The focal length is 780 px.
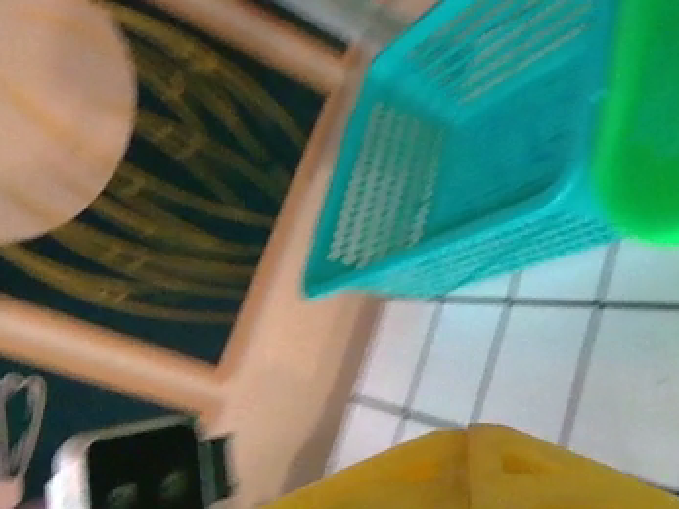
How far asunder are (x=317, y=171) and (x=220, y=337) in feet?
0.645

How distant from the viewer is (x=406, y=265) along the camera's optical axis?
532 millimetres

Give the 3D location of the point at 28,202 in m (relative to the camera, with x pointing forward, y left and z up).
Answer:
(0.727, 0.273, 0.048)

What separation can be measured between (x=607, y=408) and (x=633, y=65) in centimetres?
20.1

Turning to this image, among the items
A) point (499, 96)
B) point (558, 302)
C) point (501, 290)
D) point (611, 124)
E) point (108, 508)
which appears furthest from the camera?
point (499, 96)

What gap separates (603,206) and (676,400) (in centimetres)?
12.2

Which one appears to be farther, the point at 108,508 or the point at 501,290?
the point at 501,290

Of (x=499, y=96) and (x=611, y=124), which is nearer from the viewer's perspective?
(x=611, y=124)

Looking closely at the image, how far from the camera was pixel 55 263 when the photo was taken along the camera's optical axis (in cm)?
73.4

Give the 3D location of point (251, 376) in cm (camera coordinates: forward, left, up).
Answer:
(80.0, 8.5, -12.0)

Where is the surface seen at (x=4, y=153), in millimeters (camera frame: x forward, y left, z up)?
(719, 292, 90)

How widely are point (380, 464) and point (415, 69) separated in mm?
684

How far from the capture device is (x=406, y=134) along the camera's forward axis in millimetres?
747

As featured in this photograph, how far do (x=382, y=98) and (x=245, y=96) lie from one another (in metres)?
0.150

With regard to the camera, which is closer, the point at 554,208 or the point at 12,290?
the point at 554,208

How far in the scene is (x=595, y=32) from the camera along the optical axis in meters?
0.420

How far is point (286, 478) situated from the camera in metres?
0.809

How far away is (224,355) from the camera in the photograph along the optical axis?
31.14 inches

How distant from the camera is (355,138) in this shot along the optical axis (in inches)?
28.62

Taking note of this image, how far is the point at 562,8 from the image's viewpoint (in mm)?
597

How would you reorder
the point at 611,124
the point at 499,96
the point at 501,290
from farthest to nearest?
the point at 499,96
the point at 501,290
the point at 611,124

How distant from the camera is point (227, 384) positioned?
0.791 metres

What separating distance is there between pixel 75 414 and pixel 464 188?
0.402 meters
